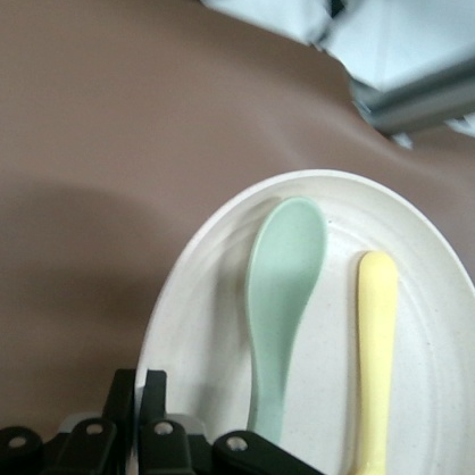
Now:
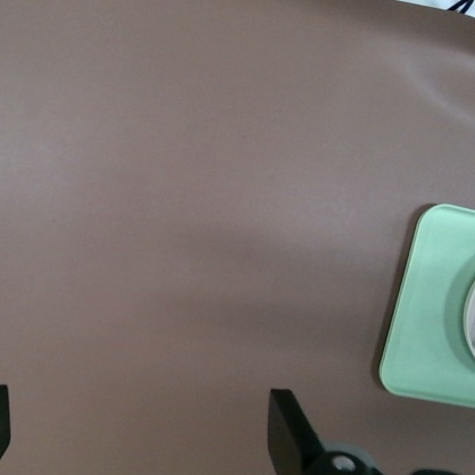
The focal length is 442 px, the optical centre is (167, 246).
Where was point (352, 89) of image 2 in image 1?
[180, 142]
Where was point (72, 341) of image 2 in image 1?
out of view
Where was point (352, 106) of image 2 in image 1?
[181, 170]
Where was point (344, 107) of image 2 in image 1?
[169, 171]
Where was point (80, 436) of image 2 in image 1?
out of view
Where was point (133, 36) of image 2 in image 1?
out of view
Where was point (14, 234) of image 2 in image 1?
out of view
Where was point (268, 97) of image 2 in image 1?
[31, 145]
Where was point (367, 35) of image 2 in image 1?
[198, 62]
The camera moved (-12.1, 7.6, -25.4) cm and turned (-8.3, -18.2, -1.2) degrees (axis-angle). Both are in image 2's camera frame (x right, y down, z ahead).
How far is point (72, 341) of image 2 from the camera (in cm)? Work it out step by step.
Same point in image 1: out of view, so can't triangulate
Depth ≈ 55.6 cm
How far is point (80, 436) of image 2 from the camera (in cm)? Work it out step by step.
Same point in image 1: out of view, so can't triangulate
Depth ≈ 57.1 cm
